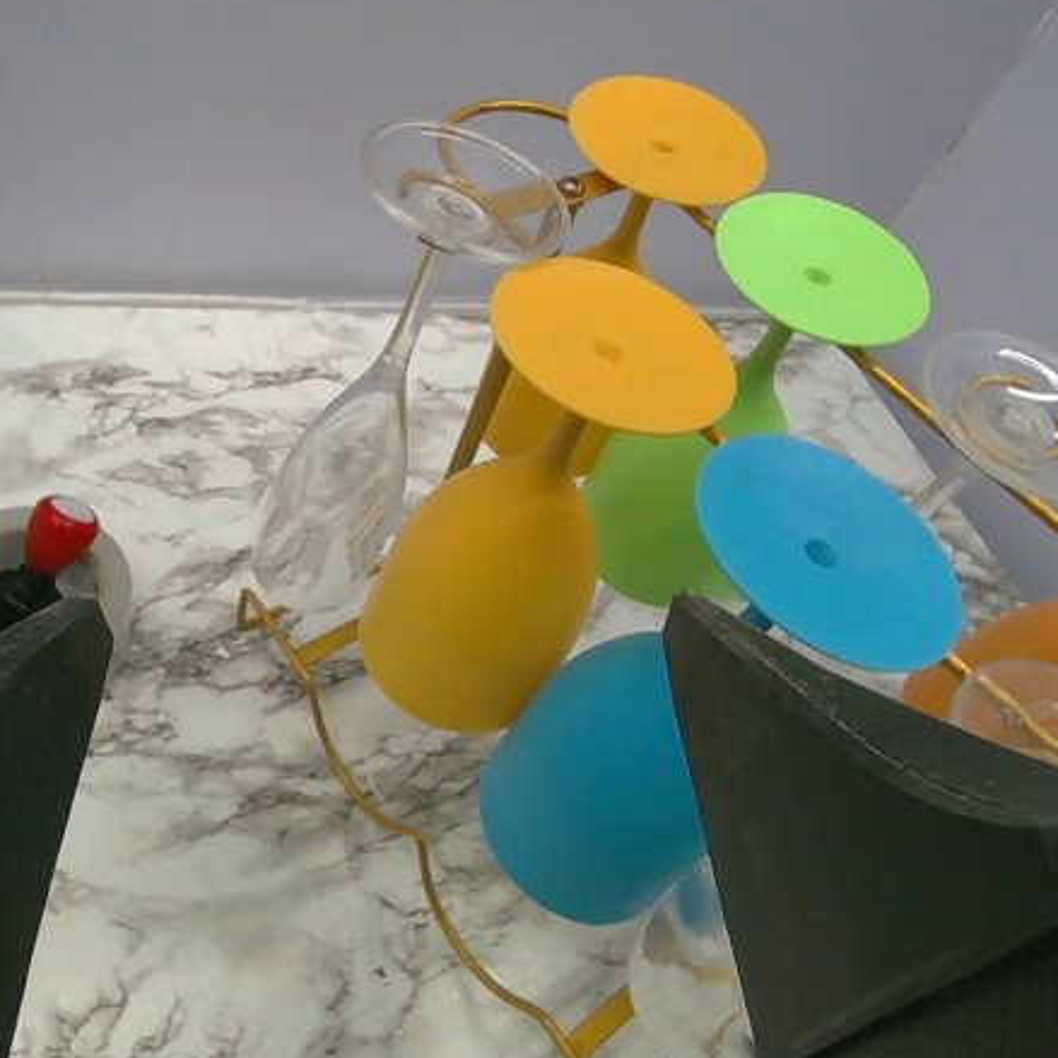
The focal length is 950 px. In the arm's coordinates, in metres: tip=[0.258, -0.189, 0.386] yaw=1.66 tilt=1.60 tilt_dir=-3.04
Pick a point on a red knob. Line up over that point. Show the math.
Red knob: at (61, 533)
Spot straight below the gripper: below the image
Gap right in the image ≈ -0.113 m
Gap up in the image ≈ 0.228 m
Image right, in the arm's axes = (cos(yaw), sin(yaw)) = (cos(1.66), sin(1.66)) = (-0.089, 0.996)
Image up, in the arm's axes = (-sin(yaw), cos(yaw)) = (-0.996, -0.089)
Move = gap right * image right + gap up * image up = -0.113 * (-0.089, 0.996) + 0.228 * (-0.996, -0.089) = (-0.217, -0.133) m
Goal = tip + move = (0.258, -0.189) + (-0.217, -0.133) = (0.041, -0.322) m
Distance to move = sqrt((-0.217)^2 + (-0.133)^2) = 0.255 m
Already lined up (within 0.02 m)? 0.255 >= 0.02, so no
